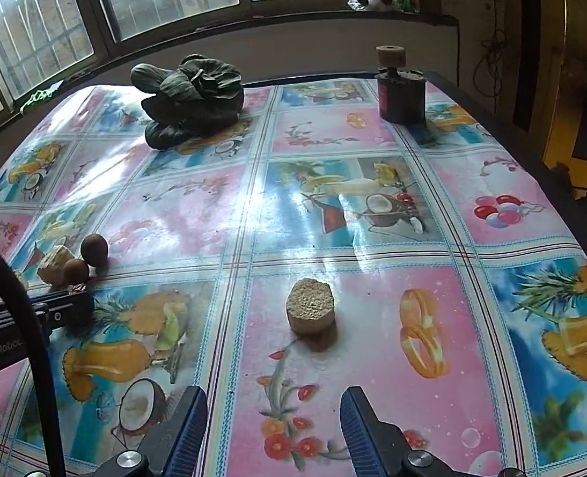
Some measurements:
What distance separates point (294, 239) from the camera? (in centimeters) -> 22.4
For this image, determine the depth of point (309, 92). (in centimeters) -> 48.7
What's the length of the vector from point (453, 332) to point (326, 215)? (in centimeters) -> 12.2
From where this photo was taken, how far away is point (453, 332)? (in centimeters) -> 15.5
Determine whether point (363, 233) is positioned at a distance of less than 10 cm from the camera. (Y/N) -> N.
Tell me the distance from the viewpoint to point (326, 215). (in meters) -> 0.240
